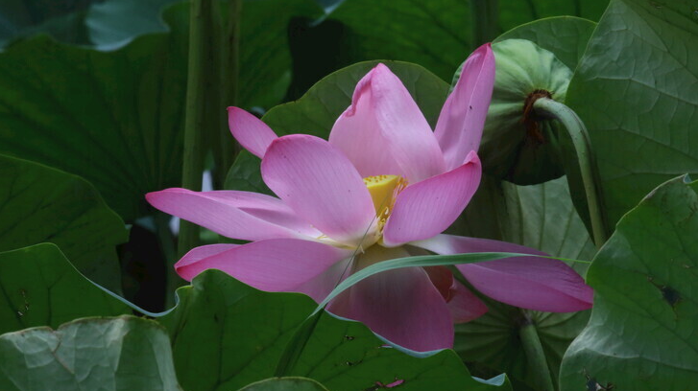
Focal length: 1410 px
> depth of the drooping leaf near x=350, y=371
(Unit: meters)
about 0.629 meters
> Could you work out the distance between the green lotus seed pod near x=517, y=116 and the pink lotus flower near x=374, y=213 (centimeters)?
about 10.6 centimeters
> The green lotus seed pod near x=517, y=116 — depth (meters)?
about 0.706 meters
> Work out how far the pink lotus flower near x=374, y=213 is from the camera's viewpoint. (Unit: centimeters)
about 64.6 centimeters
